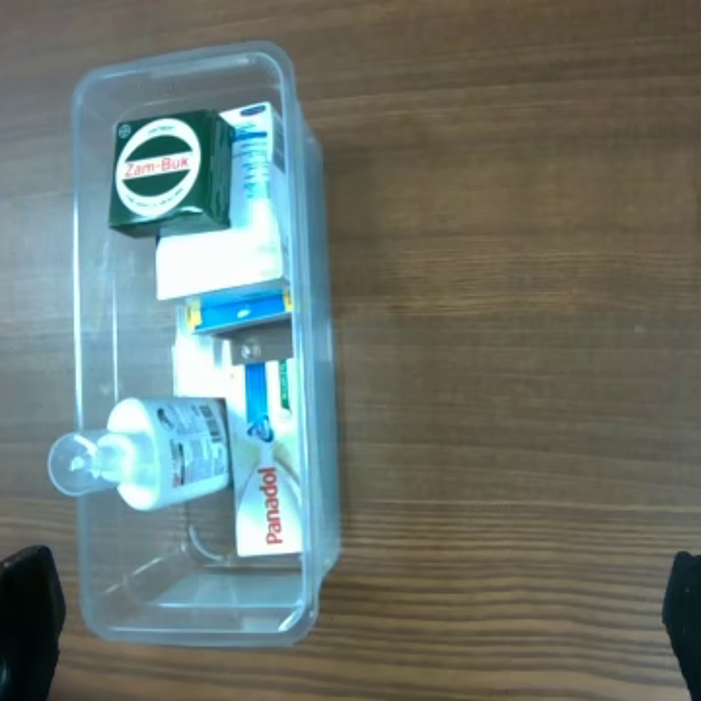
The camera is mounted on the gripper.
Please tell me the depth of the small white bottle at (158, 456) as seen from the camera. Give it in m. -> 0.336 m
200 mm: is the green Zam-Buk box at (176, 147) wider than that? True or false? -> false
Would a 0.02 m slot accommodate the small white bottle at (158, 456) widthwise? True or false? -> false
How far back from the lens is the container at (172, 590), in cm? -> 38.7 cm
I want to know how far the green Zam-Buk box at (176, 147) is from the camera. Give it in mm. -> 345 mm
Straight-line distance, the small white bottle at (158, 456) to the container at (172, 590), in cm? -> 10.5 cm
